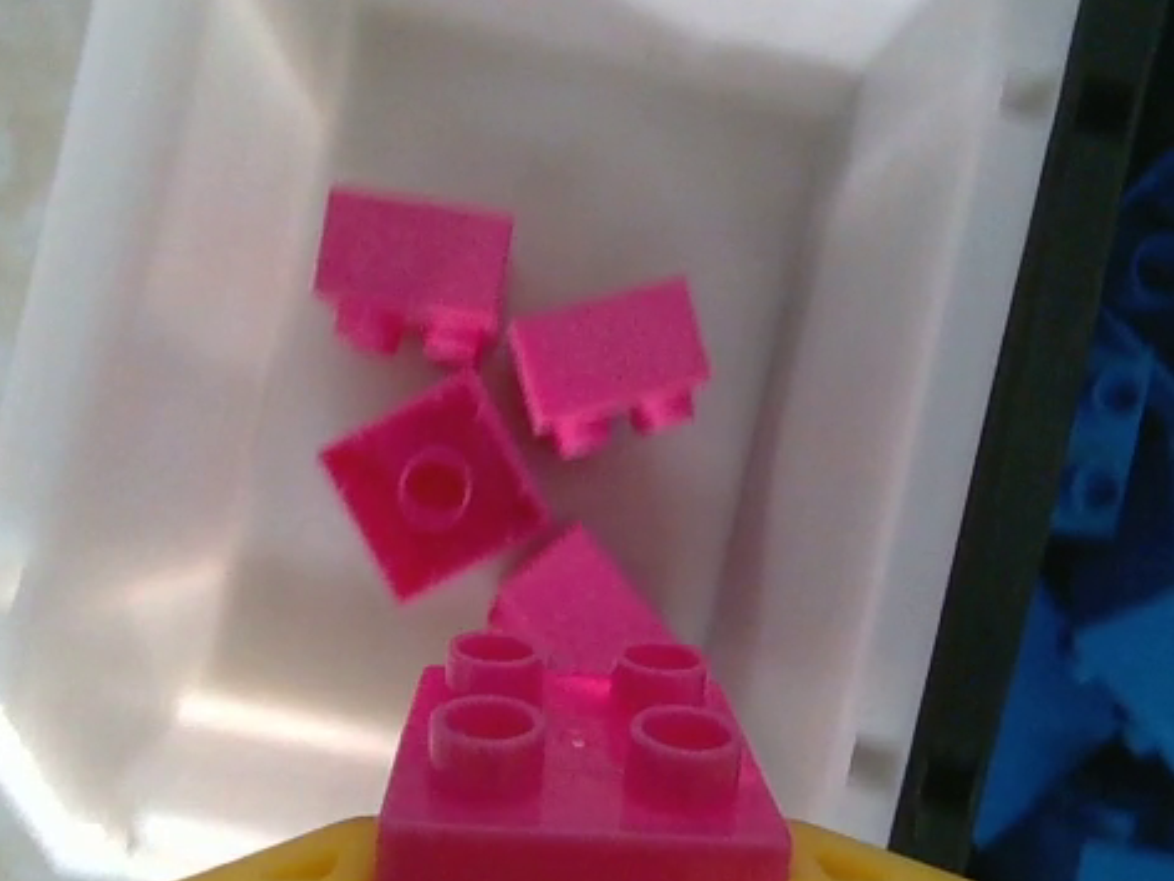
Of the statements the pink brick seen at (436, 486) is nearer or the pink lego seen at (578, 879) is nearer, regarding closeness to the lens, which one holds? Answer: the pink lego is nearer
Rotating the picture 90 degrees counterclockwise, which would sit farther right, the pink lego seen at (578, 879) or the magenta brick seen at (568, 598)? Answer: the pink lego
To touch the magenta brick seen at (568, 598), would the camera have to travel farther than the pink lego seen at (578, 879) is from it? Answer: yes
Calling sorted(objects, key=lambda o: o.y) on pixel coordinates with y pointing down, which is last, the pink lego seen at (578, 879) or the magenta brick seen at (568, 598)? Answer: the pink lego
